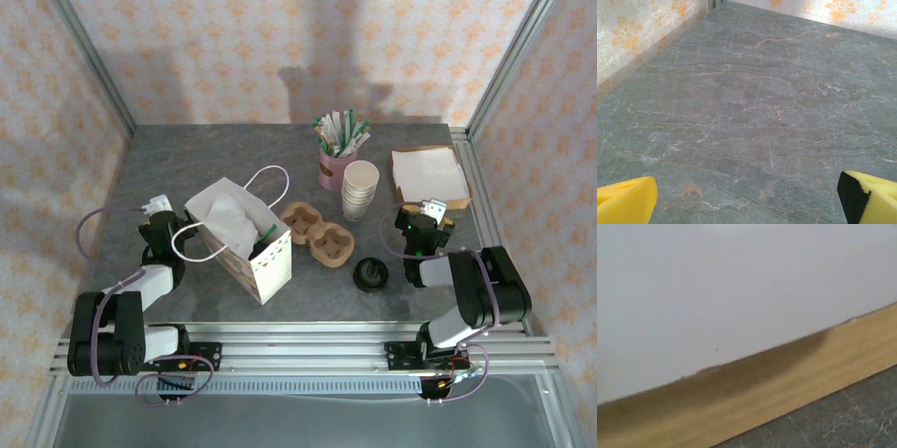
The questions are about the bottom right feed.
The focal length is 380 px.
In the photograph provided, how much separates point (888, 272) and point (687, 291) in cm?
10.4

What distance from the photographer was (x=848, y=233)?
0.220m

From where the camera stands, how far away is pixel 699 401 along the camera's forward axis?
0.145 m

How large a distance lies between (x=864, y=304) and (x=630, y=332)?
10.9 cm

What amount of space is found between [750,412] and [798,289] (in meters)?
0.065

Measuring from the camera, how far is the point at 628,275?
0.656 feet

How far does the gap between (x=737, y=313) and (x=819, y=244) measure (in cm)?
7.0

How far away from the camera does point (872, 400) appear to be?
0.621 feet

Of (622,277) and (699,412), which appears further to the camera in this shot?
(622,277)

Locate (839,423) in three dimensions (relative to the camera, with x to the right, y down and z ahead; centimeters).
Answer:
(4.5, 4.2, 18.1)

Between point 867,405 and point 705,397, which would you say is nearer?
point 705,397

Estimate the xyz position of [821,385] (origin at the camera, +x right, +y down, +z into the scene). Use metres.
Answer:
(0.036, 0.023, 0.178)

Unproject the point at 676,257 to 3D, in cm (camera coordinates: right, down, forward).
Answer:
(-3.8, -4.2, 20.8)

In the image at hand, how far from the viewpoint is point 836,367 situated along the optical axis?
17.2 centimetres

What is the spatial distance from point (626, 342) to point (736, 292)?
56 millimetres

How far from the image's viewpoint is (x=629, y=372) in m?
0.158

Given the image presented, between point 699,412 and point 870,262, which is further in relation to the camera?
point 870,262

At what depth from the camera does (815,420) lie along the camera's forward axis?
0.600 feet

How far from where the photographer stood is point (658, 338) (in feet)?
0.561

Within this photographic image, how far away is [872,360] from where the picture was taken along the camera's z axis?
0.184 meters

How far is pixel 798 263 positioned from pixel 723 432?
95 mm
